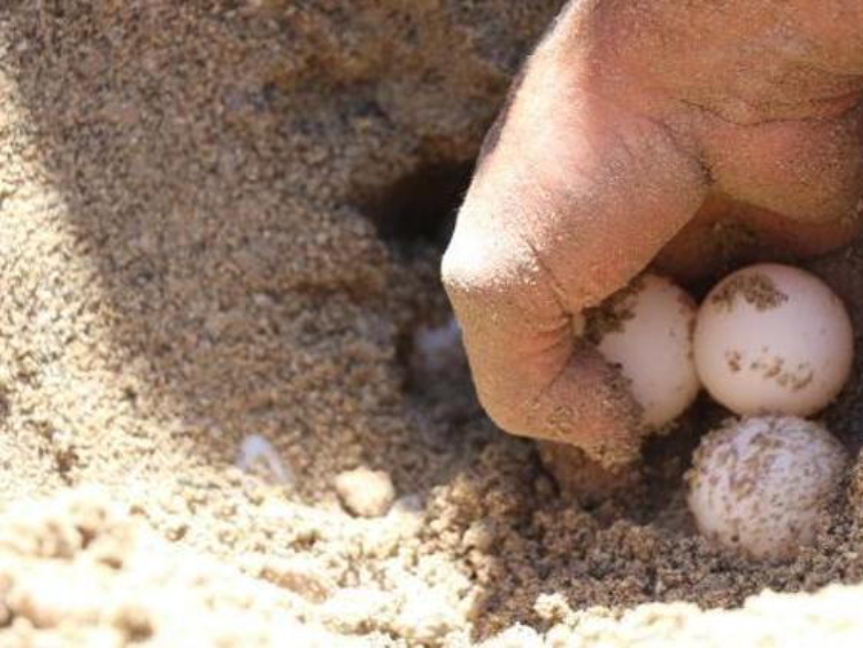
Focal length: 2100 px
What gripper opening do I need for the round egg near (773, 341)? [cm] 4.0 centimeters
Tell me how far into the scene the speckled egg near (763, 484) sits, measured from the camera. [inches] 20.1 inches
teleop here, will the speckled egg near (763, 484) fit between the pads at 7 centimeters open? Yes
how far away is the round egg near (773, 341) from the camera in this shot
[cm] 52.6 centimeters
